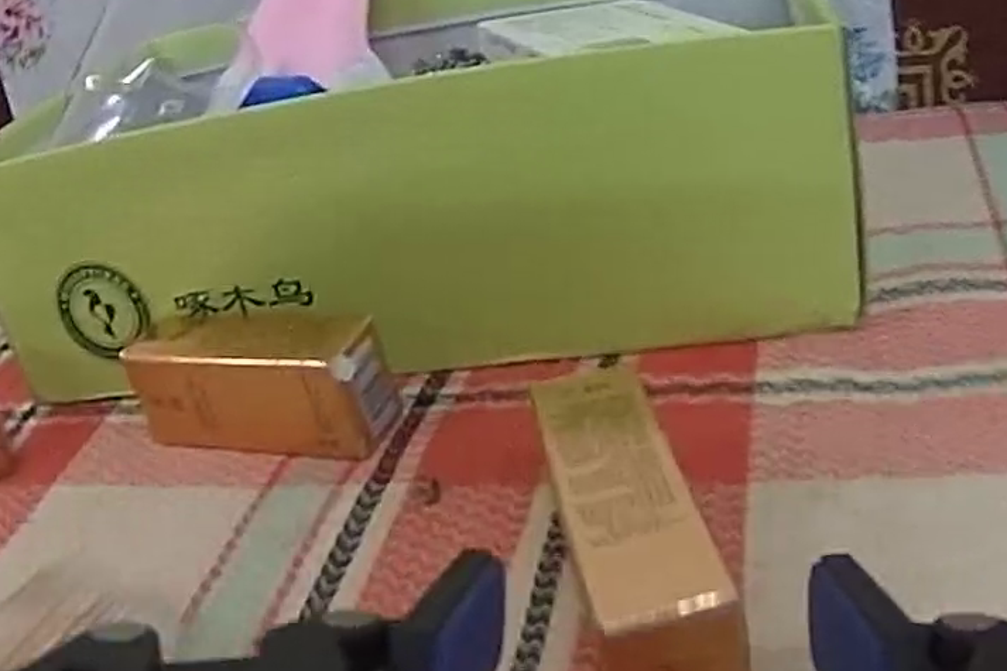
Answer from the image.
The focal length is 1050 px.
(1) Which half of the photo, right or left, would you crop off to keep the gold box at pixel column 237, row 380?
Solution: right
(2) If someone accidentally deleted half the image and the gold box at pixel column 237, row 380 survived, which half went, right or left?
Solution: right
